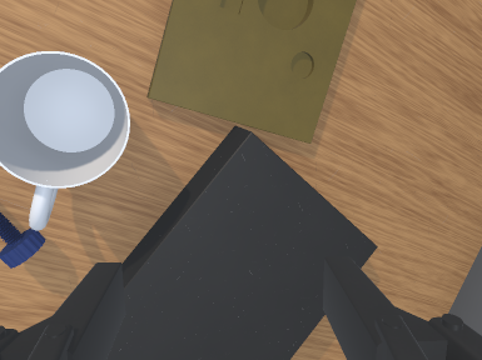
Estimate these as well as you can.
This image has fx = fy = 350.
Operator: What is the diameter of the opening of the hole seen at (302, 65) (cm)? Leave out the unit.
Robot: 2.3
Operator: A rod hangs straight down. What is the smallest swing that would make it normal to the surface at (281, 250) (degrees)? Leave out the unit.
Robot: 0
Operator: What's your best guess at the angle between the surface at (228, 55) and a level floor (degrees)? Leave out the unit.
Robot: 0
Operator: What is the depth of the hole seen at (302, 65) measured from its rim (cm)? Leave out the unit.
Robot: 0.4
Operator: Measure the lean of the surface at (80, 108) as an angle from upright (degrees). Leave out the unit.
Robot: 90
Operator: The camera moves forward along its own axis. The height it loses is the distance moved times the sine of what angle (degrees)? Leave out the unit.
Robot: 64
